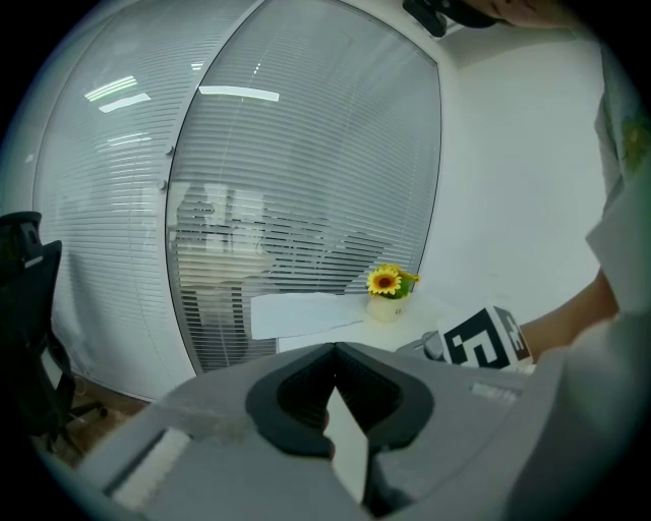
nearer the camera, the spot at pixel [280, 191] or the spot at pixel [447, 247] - the spot at pixel [280, 191]
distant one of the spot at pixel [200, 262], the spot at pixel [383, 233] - the spot at pixel [383, 233]
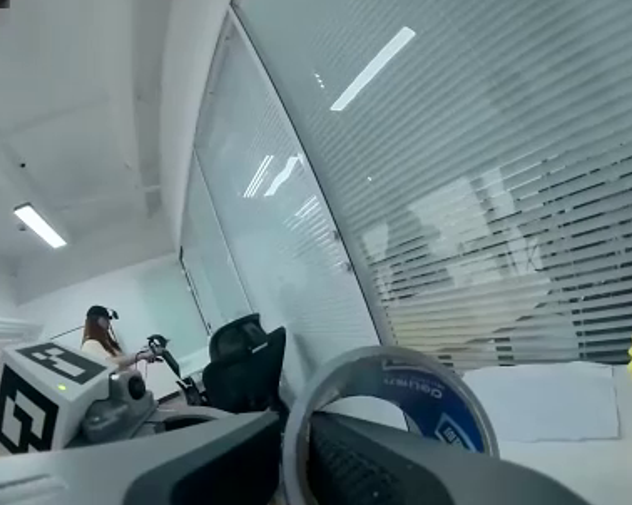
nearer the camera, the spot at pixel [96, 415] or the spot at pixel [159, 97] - the spot at pixel [96, 415]
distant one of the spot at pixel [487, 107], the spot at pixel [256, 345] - the spot at pixel [256, 345]
